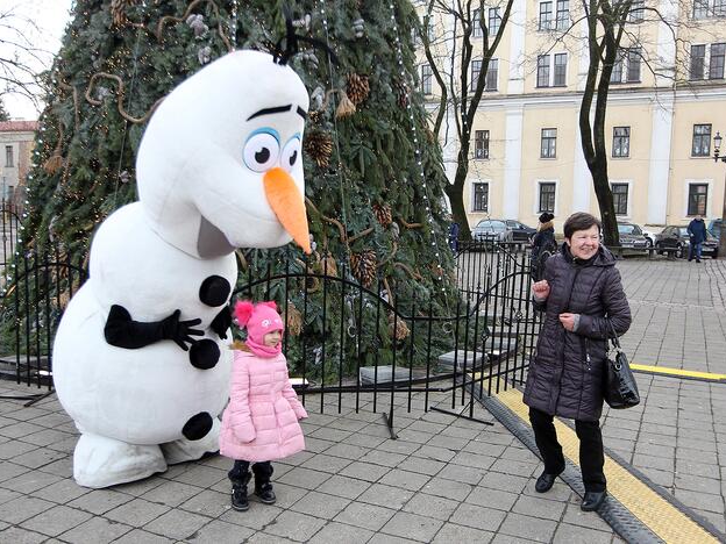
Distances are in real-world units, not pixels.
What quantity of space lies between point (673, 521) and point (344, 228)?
13.3 feet

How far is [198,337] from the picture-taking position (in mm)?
3748

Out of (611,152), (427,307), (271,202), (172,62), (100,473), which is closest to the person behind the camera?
(271,202)

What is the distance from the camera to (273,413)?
360cm

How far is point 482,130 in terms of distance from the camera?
135 feet

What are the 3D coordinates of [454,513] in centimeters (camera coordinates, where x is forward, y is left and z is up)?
(369, -54, -142)

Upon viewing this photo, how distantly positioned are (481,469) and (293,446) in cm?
145

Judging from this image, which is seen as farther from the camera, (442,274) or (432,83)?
(432,83)

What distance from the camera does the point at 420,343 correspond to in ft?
23.3

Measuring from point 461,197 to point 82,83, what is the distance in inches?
741

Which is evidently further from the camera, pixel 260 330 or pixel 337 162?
pixel 337 162

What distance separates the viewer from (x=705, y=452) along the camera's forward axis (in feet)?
15.7

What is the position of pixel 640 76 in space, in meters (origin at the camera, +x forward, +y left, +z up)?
(37.22, -16.55, 11.69)

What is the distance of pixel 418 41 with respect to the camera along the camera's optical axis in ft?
31.0

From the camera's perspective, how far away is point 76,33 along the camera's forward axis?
6.77m

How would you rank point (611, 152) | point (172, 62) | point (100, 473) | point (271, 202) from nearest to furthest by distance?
point (271, 202)
point (100, 473)
point (172, 62)
point (611, 152)

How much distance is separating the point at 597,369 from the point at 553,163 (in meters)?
37.9

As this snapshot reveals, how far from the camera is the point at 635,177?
37.7m

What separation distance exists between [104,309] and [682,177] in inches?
1537

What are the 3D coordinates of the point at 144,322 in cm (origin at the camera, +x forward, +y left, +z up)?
(359, 125, -29)

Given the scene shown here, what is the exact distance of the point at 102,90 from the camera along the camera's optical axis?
647 cm

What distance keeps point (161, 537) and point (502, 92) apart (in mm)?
40420

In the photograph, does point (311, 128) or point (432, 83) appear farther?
point (432, 83)
